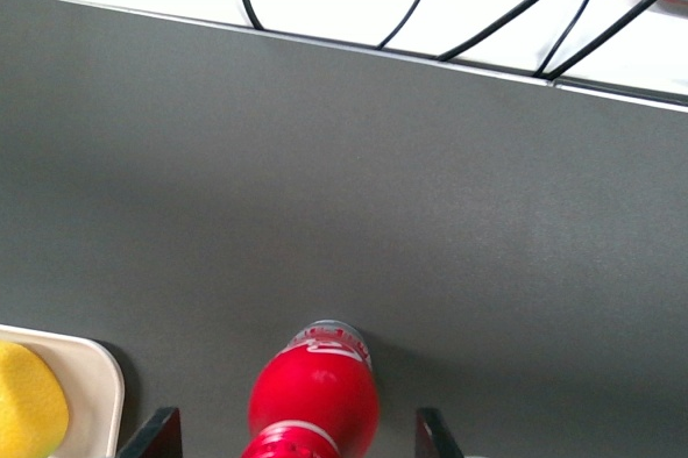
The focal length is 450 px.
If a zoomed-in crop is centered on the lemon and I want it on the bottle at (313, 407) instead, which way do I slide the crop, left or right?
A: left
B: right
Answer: B: right
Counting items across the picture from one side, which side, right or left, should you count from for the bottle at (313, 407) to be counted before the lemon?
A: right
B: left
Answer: A: right
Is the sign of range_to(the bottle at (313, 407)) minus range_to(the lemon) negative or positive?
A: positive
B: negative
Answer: B: negative
